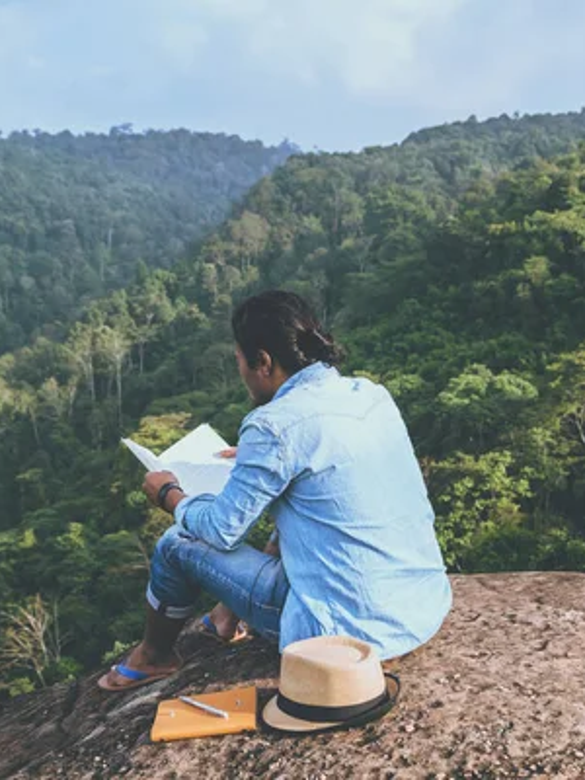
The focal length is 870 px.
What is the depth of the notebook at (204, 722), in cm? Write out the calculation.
Edge pixels: (153, 720), (257, 708)
Actual span ≈ 33.5 cm
Span in the image = √((257 - 153)² + (720 - 708)²) = 105 px
Depth = focal length × actual span / span in the image = 870 × 33.5 / 105 = 277.6 cm
